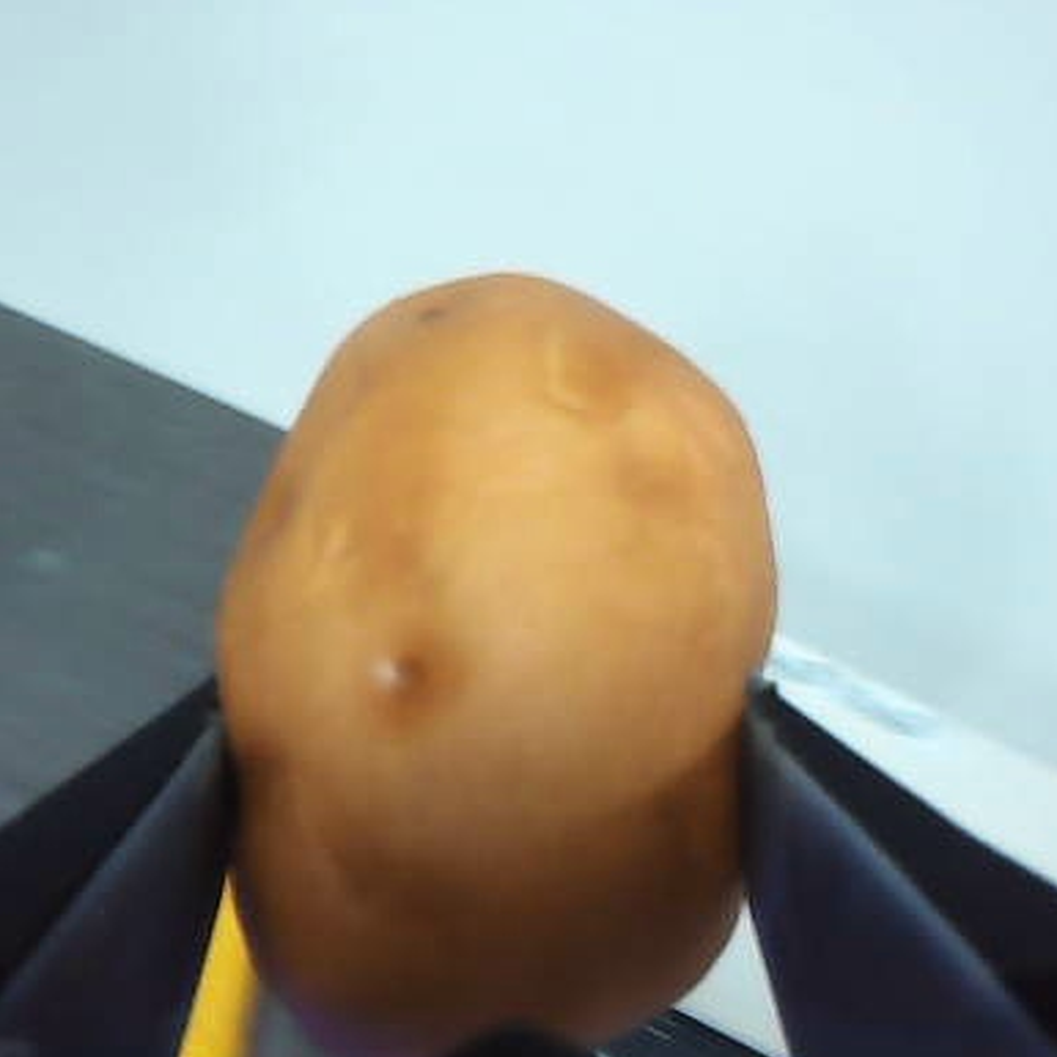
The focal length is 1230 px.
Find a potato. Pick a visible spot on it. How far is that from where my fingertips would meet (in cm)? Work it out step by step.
Where the fingertips would meet: at (498, 709), depth ≈ 13.4 cm
Potato: at (498, 599), depth ≈ 10.4 cm
Ahead = object depth - fingertip depth = 10.4 - 13.4 = -3.0 cm
Right of the fingertips ≈ 0.0 cm
Down from the fingertips ≈ -1.5 cm
Distance = sqrt(ahead^2 + right^2 + down^2) = sqrt((-3.0)^2 + 0.0^2 + (-1.5)^2) = 3.4 cm
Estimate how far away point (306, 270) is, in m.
0.820
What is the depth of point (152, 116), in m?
0.790
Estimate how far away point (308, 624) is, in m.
0.109
